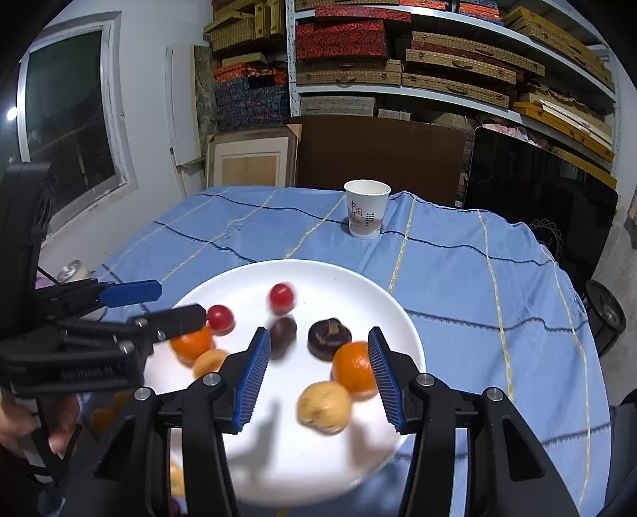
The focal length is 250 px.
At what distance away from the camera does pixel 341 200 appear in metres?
0.51

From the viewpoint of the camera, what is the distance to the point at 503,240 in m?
0.38

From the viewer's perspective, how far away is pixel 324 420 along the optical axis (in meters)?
0.15

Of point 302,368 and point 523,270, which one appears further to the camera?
point 523,270

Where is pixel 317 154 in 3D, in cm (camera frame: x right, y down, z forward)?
(-1.2, -60.5, 116.4)

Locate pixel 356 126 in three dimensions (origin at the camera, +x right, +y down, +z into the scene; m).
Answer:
(0.179, -0.707, 1.037)

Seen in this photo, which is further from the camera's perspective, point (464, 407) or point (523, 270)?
point (523, 270)

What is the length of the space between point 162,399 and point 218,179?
1.54 metres

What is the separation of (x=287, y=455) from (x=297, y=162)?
4.256 ft

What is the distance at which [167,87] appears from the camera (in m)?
0.89

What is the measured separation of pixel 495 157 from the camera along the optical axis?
0.78m

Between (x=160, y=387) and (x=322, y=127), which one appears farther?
(x=322, y=127)

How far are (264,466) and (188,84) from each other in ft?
5.65

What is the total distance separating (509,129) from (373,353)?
4.287ft

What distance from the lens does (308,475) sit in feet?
0.43

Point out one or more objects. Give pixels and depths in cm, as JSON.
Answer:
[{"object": "pale fruit", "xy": [325, 405], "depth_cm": 15.4}, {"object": "dark round fruit", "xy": [282, 336], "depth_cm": 21.1}]

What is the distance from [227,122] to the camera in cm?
131.6

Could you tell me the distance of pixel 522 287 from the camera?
281 mm
